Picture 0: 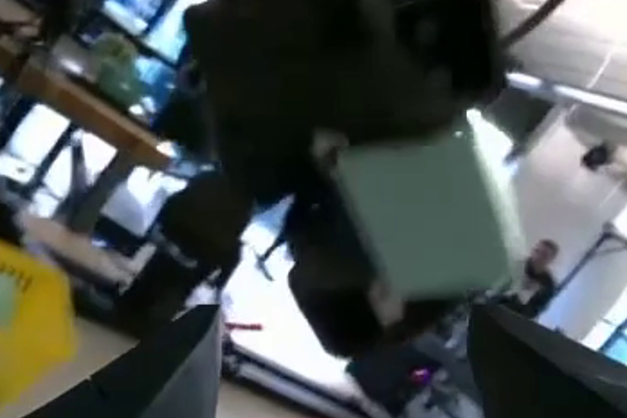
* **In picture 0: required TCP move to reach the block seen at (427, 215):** Right: 1.6 cm, up: 1.5 cm, forward: 2.3 cm
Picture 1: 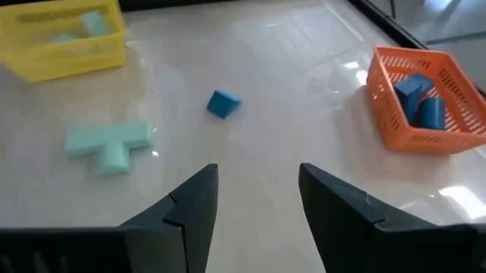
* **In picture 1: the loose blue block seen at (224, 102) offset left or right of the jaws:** Left: 3.3 cm
